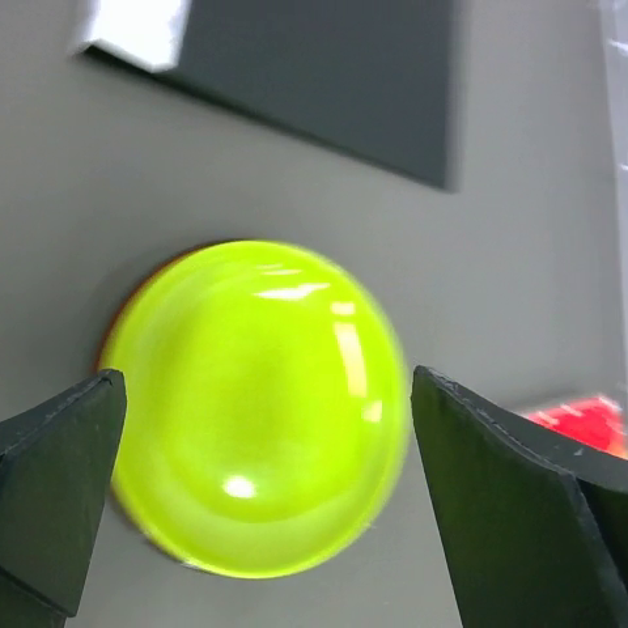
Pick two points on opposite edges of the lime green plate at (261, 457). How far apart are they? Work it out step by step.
Actual size ≈ 15.3 cm
Opposite edges: (239, 241), (275, 576)
Apparent size = √((275 − 239)² + (576 − 241)²) = 337 px
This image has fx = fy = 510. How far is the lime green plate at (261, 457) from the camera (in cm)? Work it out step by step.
Distance = focal length × actual size ÷ apparent size = 510 × 15.3 ÷ 337 = 23.2 cm
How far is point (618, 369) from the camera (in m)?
0.374
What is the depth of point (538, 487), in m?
0.078
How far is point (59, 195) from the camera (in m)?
0.242
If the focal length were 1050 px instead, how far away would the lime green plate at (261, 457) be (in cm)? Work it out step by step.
Distance = focal length × actual size ÷ apparent size = 1050 × 15.3 ÷ 337 = 47.7 cm
